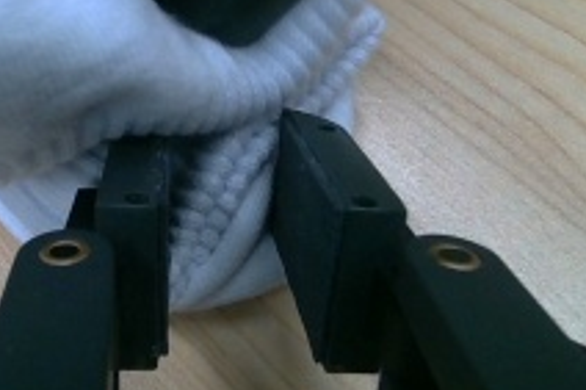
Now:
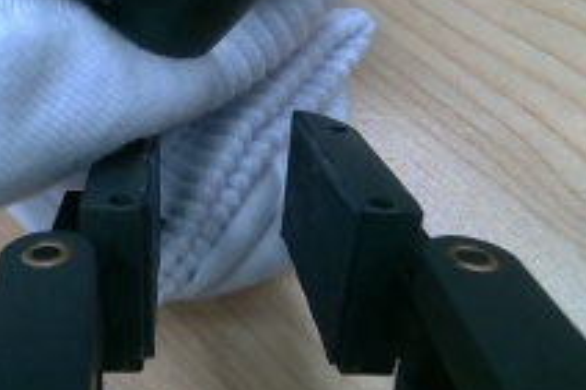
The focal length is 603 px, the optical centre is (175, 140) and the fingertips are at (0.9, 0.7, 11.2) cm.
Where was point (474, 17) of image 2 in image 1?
out of view
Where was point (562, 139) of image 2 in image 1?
[580, 124]
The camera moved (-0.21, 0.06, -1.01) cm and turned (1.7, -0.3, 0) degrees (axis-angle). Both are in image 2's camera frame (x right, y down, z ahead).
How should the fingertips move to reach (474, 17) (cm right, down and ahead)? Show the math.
In image 1: out of view, so can't triangulate
Depth by eye ≈ 14.5 cm
Right of the camera = (x - centre x) · depth / focal length = (474 - 175) · 14.5 / 603 = 7.2 cm
Down from the camera = (y - centre y) · depth / focal length = (17 - 140) · 14.5 / 603 = -3.0 cm
Offset = (right, down, depth) - fingertips = (7.2, -3.0, 14.5) - (0.9, 0.7, 11.2) = (6.3, -3.7, 3.3) cm
Between the fingers? no
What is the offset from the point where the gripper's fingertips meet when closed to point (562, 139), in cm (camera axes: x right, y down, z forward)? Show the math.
In image 1: (580, 124)
Lens distortion: small
Corrected for the turn = (580, 124) rotated by (-1.7, 0.3, 0) degrees = (584, 142)
Disparity in x = 584 - 562 = 22 px
Pixels from centre = 584 - 175 = 409 px
Depth = (focal length · move right - pixels from centre · move ahead) / disparity = (603 · (-0.21) - 409 · (-1.01)) / 22 = (-126.63 - (-413.09)) / 22 = 286.46 / 22 = 13.0 cm
Right of the camera = (x - centre x) · depth / focal length = (562 - 175) · 13.0 / 603 = 8.3 cm
Down from the camera = (y - centre y) · depth / focal length = (139 - 140) · 13.0 / 603 = 0.0 cm
Offset = (right, down, depth) - fingertips = (8.3, 0.0, 13.0) - (0.9, 0.7, 11.2) = (7.4, -0.7, 1.8) cm
Between the fingers? no
